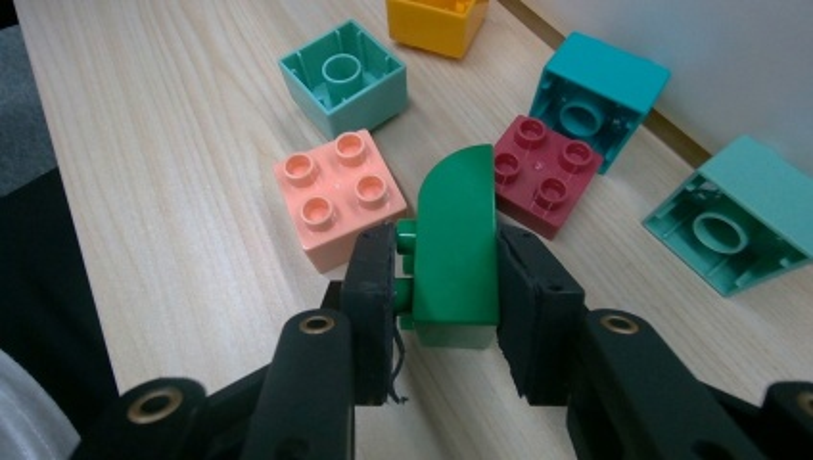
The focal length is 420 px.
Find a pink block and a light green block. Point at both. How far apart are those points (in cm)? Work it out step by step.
Pink block: at (336, 196), depth ≈ 12.0 cm
Light green block: at (344, 79), depth ≈ 14.6 cm
Offset in the image plane ≈ 4.3 cm
Depth offset = 14.6 − 12.0 = 2.6 cm
Straight-line distance = √(offset in the image plane² + depth offset²) = √(4.3² + 2.6²) = 5.0 cm
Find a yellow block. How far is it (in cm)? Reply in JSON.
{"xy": [440, 22], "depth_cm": 15.1}
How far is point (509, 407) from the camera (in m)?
0.112
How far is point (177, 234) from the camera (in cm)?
13.9
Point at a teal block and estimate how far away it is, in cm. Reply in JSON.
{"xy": [601, 91], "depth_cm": 11.7}
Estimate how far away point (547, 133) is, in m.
0.137
